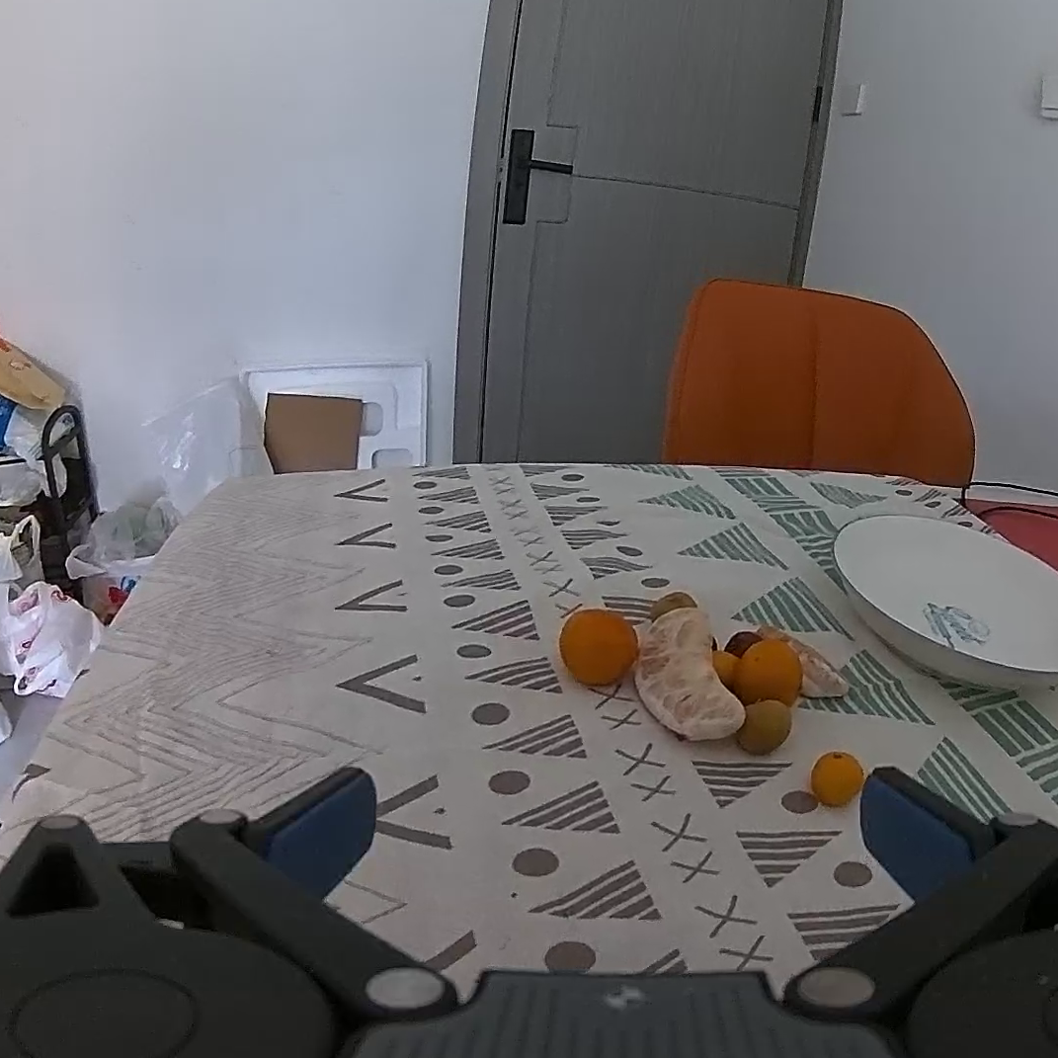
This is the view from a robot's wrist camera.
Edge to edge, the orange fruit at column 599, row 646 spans 4.0 centimeters.
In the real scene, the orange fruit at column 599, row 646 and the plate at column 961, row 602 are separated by 29.2 centimeters, point to point.
